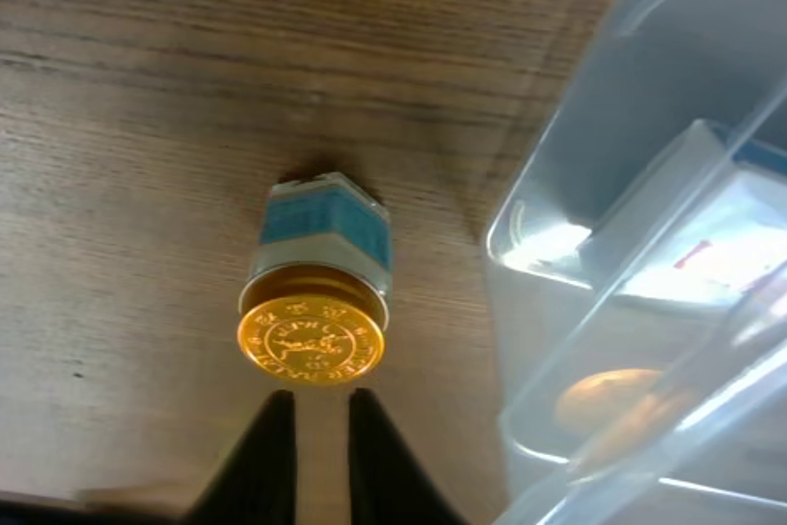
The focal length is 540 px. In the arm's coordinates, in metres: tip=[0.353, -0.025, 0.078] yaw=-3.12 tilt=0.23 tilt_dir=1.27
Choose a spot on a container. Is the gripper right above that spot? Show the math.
Container: pixel (313, 306)
Spot straight below the gripper: (347, 155)
Error right in the picture: about -0.005 m
Error up in the picture: about -0.012 m
Picture right, in the arm's axes = (cos(yaw), sin(yaw)) = (cos(-3.12), sin(-3.12)) = (-1.000, -0.022)
Picture up, in the arm's axes = (-sin(yaw), cos(yaw)) = (0.022, -1.000)
Move = error right * picture right + error up * picture up = -0.005 * (-1.000, -0.022) + (-0.012) * (0.022, -1.000) = (0.005, 0.012) m
Goal = tip + move = (0.353, -0.025) + (0.005, 0.012) = (0.358, -0.013) m
Distance to move = sqrt(0.005^2 + 0.012^2) = 0.013 m
Lined up (within 0.02 m)? 0.013 < 0.02, so yes
